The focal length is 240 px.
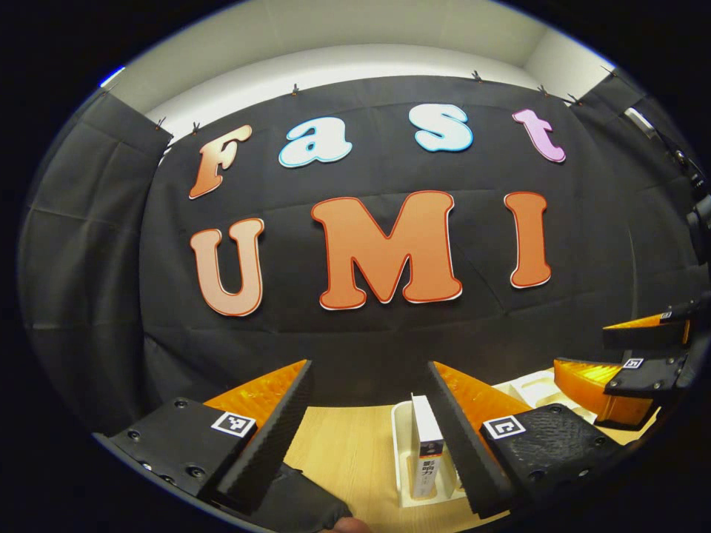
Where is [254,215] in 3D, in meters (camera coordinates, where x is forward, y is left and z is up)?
(0.685, 0.320, 0.185)

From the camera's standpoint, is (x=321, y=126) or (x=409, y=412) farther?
(x=321, y=126)

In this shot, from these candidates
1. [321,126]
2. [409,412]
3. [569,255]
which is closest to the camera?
[409,412]

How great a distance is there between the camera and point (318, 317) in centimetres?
65.4

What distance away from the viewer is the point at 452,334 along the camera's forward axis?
614 mm

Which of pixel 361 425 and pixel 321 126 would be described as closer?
pixel 361 425

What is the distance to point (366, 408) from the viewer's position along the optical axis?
0.636 m

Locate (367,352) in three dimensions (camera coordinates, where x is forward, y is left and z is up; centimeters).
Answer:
(64.4, -3.3, -28.4)

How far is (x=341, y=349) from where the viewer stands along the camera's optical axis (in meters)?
0.651

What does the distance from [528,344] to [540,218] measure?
452 millimetres

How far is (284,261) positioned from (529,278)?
0.715m

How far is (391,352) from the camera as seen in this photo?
0.638 meters

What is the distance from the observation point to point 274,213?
0.671 m

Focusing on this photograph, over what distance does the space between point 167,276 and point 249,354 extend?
483 mm

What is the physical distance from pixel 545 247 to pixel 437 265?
14.05 inches

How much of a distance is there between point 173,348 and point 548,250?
139.9 centimetres

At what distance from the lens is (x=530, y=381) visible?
0.359m

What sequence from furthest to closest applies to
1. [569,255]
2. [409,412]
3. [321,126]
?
1. [321,126]
2. [569,255]
3. [409,412]

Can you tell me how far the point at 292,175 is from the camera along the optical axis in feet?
2.196

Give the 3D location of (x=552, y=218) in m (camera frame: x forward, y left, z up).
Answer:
(0.533, -0.609, 0.175)

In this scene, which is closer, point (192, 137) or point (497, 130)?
point (497, 130)

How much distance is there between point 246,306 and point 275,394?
654mm

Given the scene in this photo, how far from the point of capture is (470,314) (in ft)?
1.964
